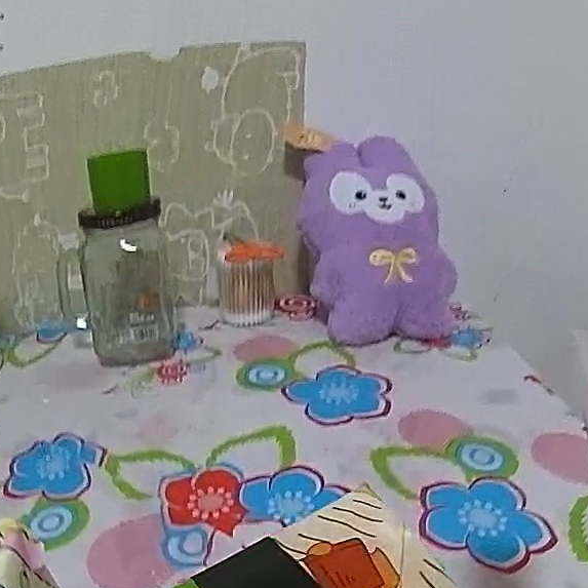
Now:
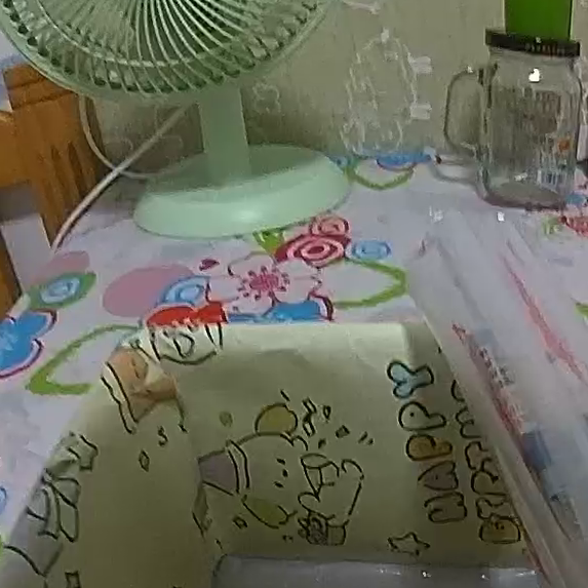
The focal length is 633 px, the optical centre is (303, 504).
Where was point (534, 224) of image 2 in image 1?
[127, 381]
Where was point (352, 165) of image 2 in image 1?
[15, 344]
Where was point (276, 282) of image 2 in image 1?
out of view
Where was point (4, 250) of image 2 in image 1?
out of view
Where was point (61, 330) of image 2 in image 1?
out of view
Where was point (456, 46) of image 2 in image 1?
hidden
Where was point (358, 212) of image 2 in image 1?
out of view
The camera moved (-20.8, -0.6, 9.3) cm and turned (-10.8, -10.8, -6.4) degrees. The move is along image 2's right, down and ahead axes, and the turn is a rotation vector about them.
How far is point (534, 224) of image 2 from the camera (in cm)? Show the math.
In image 1: (127, 381)
Lens distortion: too large to triangulate
Depth by eye ~ 41.6 cm
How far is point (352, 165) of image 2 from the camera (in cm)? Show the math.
In image 1: (15, 344)
Lens distortion: too large to triangulate
Depth by eye ~ 51.7 cm
